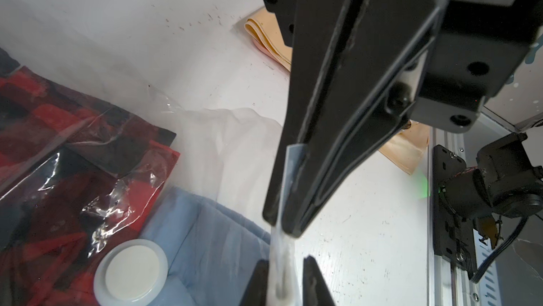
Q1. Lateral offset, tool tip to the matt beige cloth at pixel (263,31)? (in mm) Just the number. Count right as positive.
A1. -36

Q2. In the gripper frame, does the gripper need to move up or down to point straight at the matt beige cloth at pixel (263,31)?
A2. up

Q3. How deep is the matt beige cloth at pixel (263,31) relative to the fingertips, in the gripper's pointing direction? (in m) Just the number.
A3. 0.377

